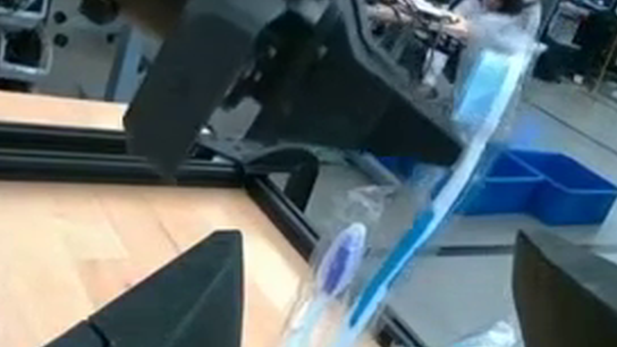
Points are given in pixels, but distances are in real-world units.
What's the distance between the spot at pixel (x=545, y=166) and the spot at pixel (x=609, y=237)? 0.46 m
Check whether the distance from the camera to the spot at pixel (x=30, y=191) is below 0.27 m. no
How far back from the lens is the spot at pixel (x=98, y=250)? 0.56 m
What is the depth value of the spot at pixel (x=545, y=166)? 3.62 m
